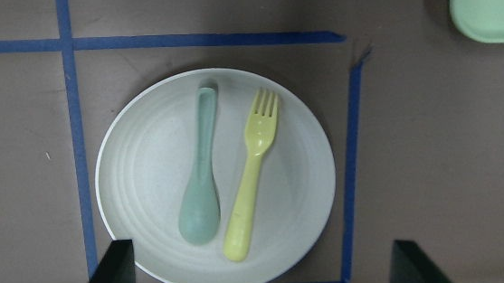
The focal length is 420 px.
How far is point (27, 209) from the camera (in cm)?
38.3
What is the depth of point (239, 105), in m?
0.365
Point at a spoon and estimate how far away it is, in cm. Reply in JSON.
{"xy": [199, 221], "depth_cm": 38.9}
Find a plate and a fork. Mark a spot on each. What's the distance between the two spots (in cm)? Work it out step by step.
Plate: at (145, 157), depth ≈ 37.0 cm
Fork: at (259, 130), depth ≈ 35.7 cm
Gap in the image plane ≈ 10.1 cm
Depth gap = 37.0 - 35.7 = 1.3 cm
Total distance = sqrt(gap in the image plane^2 + depth gap^2) = sqrt(10.1^2 + 1.3^2) = 10.2 cm
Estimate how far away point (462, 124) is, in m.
0.377
